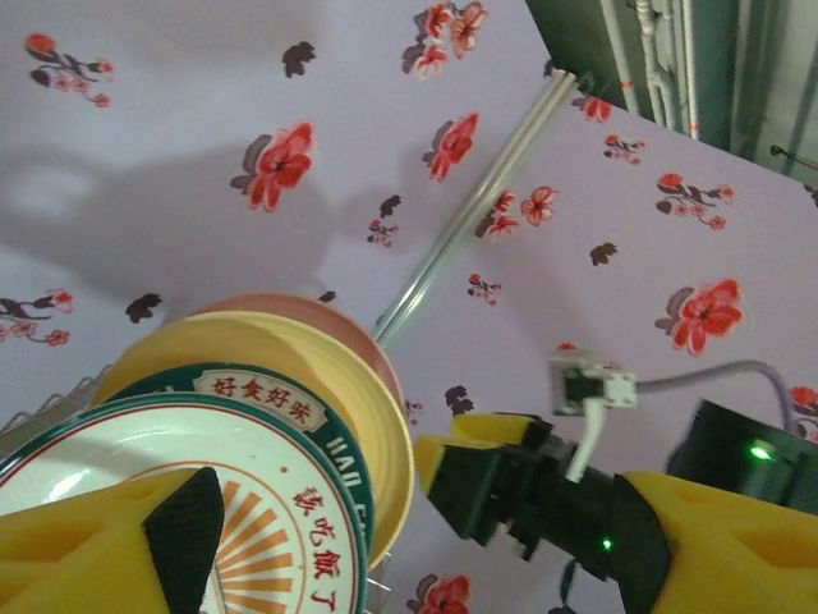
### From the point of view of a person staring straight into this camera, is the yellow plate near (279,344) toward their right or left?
right

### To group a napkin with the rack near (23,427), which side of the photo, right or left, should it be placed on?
left

